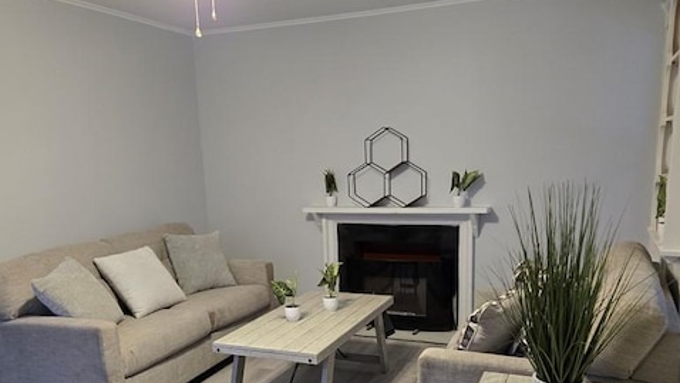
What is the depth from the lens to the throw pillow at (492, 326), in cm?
232.0
